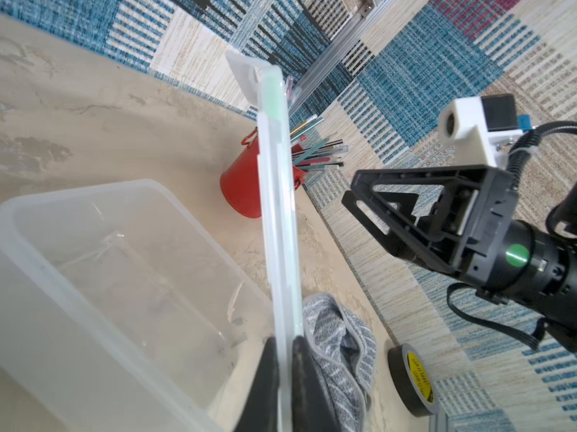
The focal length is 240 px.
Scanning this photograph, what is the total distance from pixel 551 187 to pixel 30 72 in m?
0.741

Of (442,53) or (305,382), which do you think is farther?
(442,53)

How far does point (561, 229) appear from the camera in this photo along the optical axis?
0.206 m

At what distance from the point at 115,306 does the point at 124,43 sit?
0.396m

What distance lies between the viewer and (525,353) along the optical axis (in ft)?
1.471

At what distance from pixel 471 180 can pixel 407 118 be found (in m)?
0.433

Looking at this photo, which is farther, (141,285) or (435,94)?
(435,94)

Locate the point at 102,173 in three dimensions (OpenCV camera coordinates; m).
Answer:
(-0.193, -0.041, 0.251)

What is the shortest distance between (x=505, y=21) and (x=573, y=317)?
500 millimetres

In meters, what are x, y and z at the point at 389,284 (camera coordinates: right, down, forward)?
(0.234, 0.149, 0.572)

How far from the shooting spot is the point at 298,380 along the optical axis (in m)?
0.072

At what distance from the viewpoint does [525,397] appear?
0.453 metres

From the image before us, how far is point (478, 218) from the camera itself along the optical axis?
15.1 cm

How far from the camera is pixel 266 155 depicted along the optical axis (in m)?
0.076

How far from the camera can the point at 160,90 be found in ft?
1.316

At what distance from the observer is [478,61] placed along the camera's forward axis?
452 millimetres

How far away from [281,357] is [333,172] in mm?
585

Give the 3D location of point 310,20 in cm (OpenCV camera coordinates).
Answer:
(4.7, -39.2, 50.8)

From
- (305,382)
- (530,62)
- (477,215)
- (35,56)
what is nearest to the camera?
(305,382)

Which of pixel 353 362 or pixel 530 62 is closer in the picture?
pixel 353 362

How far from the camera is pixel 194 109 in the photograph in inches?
17.49

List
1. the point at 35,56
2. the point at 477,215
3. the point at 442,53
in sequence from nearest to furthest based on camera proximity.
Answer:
the point at 477,215, the point at 35,56, the point at 442,53

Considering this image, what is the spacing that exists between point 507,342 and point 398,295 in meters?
0.193
